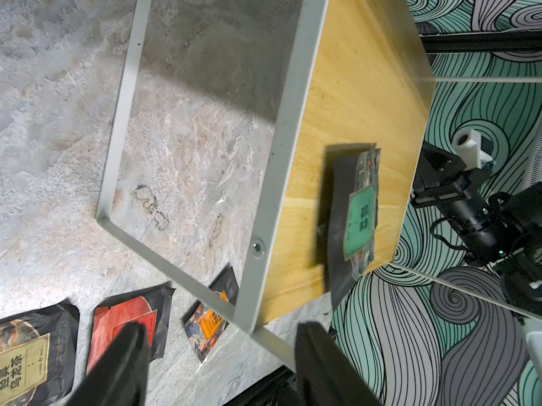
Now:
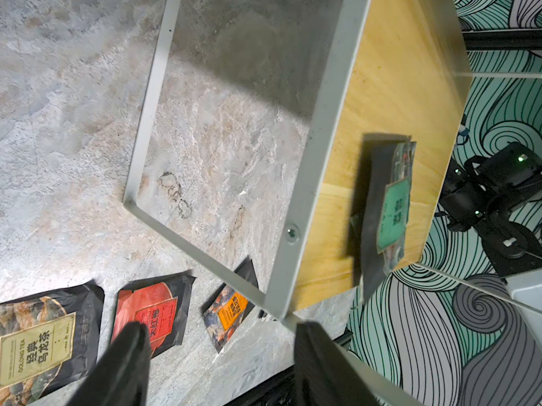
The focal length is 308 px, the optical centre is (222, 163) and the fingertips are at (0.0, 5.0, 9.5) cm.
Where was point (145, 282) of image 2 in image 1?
[122, 297]
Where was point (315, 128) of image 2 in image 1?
[276, 144]
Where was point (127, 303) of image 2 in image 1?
[104, 319]
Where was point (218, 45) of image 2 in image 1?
[189, 56]
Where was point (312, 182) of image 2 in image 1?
[275, 197]
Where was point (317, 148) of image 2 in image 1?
[279, 164]
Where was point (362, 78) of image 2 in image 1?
[320, 94]
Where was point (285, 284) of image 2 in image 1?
[252, 298]
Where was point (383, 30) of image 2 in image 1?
[339, 46]
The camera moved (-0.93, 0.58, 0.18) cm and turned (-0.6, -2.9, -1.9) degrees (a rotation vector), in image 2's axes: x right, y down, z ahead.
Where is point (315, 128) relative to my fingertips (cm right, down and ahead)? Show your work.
Same point in image 1: (276, 144)
Lens distortion: small
Corrected for the turn = (276, 144) rotated by (0.6, 2.9, 1.9) degrees = (293, 143)
Disparity in x = 293 - 315 = -22 px
Pixels from centre = 293 - 222 = 71 px
Depth = (focal length * move right - pixels from centre * move ahead) / disparity = (308 * (-0.93) - 71 * 0.18) / (-22) = (-286.44 - 12.78) / (-22) = -299.22 / (-22) = 13.6 cm
Right of the camera = (x - centre x) * depth / focal length = (315 - 222) * 13.6 / 308 = 4.1 cm
Down from the camera = (y - centre y) * depth / focal length = (128 - 163) * 13.6 / 308 = -1.5 cm
From the fingertips = (right, down, depth) - fingertips = (4.1, -1.5, 13.6) - (0.0, 5.0, 9.5) = (4.1, -6.5, 4.1) cm
If I closed now, would that point be between the fingertips? no
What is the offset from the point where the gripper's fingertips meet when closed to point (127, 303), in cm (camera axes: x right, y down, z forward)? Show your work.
Same point in image 1: (104, 319)
Lens distortion: small
Corrected for the turn = (104, 319) rotated by (0.6, 2.9, 1.9) degrees = (117, 309)
Disparity in x = 117 - 127 = -10 px
Pixels from centre = 117 - 222 = -105 px
Depth = (focal length * move right - pixels from centre * move ahead) / disparity = (308 * (-0.93) - (-105) * 0.18) / (-10) = (-286.44 - (-18.9)) / (-10) = -267.54 / (-10) = 26.8 cm
Right of the camera: about -8.3 cm
Down from the camera: about 11.3 cm
From the fingertips = (right, down, depth) - fingertips = (-8.3, 11.3, 26.8) - (0.0, 5.0, 9.5) = (-8.3, 6.3, 17.3) cm
If I closed now, would that point be between the fingertips? no
